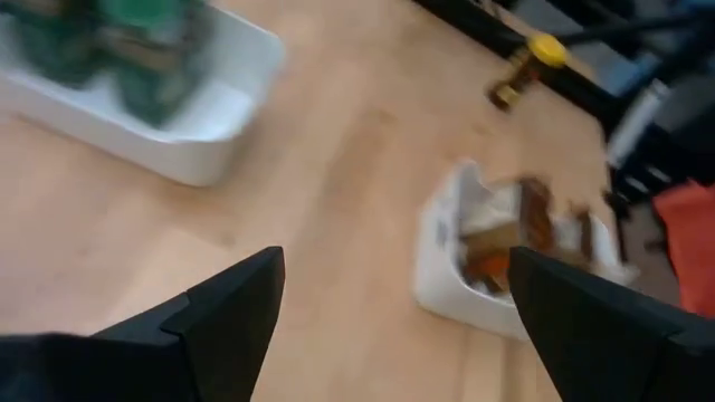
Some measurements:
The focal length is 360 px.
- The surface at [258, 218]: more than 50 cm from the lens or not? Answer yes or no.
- No
